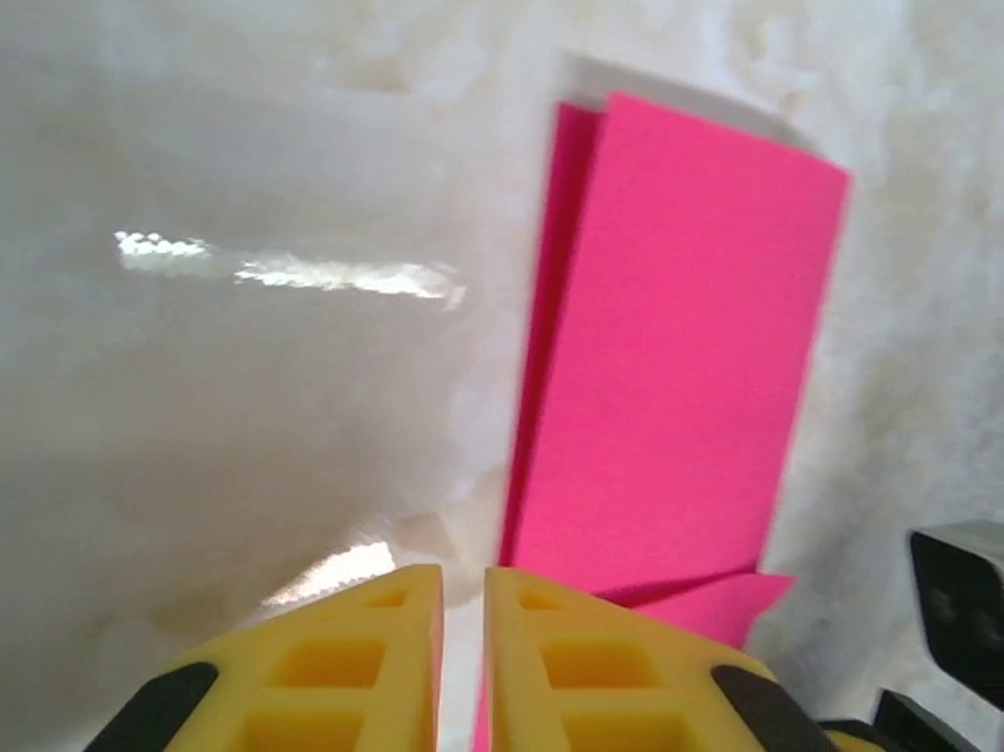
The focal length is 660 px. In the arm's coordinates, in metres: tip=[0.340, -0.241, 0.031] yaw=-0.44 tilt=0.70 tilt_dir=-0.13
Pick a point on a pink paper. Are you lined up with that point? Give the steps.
Pink paper: pixel (710, 220)
Going straight down, the gripper lands at: (399, 546)
Gap right in the picture ≈ 0.068 m
Gap up in the picture ≈ 0.051 m
Picture right, in the arm's axes = (cos(yaw), sin(yaw)) = (cos(-0.44), sin(-0.44)) = (0.905, -0.426)
Picture up, in the arm's axes = (-sin(yaw), cos(yaw)) = (0.426, 0.905)
Move = gap right × picture right + gap up × picture up = 0.068 × (0.905, -0.426) + 0.051 × (0.426, 0.905) = (0.083, 0.017) m
New position = tip + move = (0.340, -0.241) + (0.083, 0.017) = (0.423, -0.224) m
Length of the move = √(0.083² + 0.017²) = 0.085 m
Lined up (within 0.02 m)? 0.085 ≥ 0.02, so no
